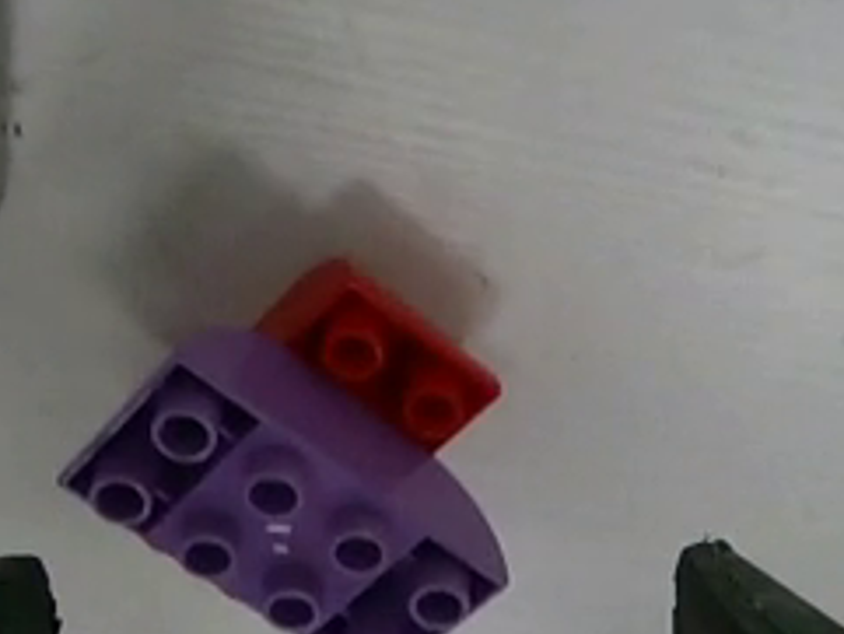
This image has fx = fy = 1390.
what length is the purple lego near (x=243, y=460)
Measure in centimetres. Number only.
5.9
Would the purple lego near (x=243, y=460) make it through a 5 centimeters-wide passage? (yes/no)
Yes
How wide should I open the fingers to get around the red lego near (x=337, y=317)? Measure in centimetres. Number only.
1.6
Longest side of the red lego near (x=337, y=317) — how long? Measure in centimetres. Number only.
3.5
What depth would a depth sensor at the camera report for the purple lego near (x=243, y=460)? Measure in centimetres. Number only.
19.9
